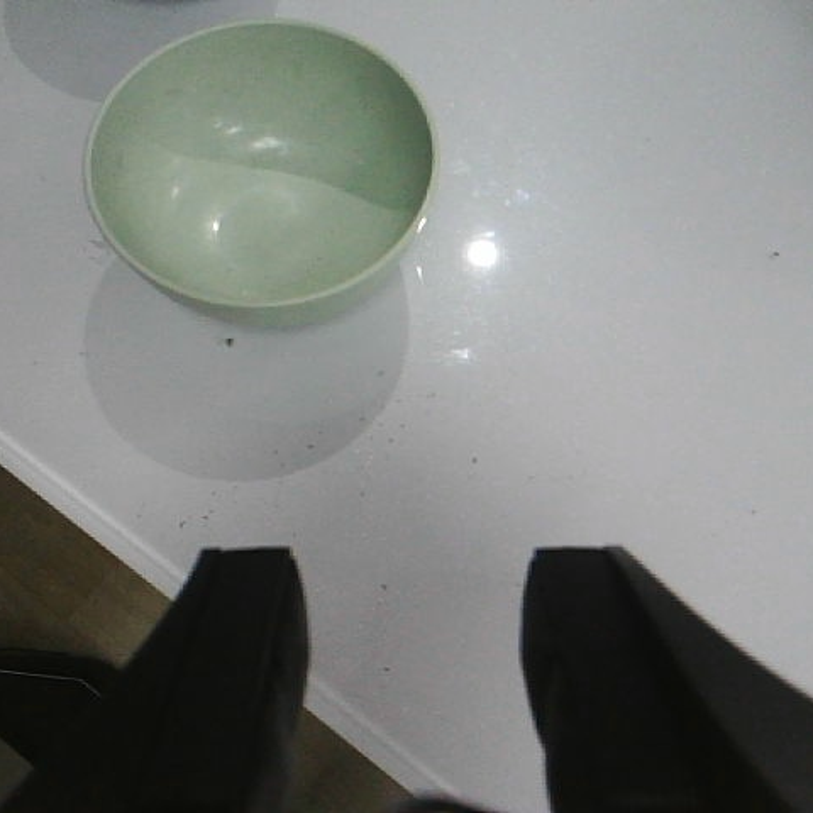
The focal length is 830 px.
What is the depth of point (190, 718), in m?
0.08
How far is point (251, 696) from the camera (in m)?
0.08
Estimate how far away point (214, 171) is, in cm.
36.2
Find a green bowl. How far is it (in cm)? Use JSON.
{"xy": [258, 165], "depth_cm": 37.0}
